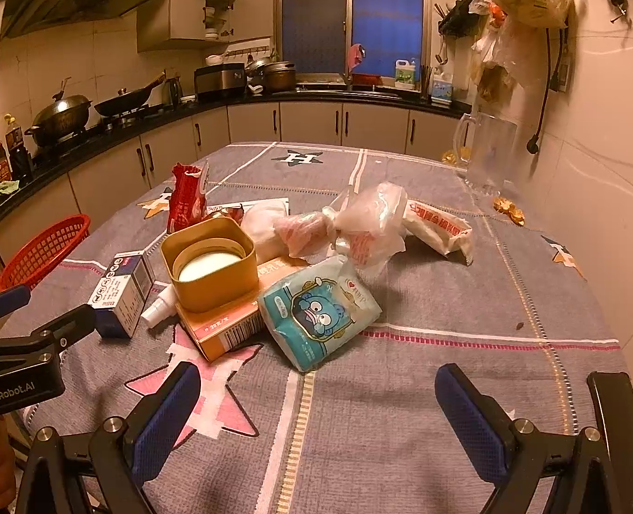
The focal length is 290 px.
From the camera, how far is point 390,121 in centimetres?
139.8

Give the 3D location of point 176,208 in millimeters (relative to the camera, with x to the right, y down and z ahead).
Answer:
(-140, -51, 258)

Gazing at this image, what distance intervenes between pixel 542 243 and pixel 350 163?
372 millimetres

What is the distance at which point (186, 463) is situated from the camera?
0.116 meters

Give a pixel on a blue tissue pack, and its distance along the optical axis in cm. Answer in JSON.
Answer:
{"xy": [317, 310], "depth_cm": 18.3}

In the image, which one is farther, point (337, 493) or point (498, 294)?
point (498, 294)

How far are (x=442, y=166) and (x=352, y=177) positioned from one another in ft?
0.820

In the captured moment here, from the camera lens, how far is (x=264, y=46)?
67.16 inches

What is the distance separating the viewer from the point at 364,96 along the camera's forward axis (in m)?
1.395

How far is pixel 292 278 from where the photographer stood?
0.608 ft

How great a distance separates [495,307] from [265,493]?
23.9 cm

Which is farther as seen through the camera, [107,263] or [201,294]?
[107,263]

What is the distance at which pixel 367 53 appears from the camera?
5.463ft

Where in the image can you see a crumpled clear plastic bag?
(368, 226)

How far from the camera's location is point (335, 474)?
0.118 m

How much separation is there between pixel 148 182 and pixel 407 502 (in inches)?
53.16

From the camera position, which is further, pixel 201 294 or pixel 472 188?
pixel 472 188

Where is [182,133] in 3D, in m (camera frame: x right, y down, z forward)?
(-0.674, -0.643, 1.226)

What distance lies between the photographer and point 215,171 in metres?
0.488
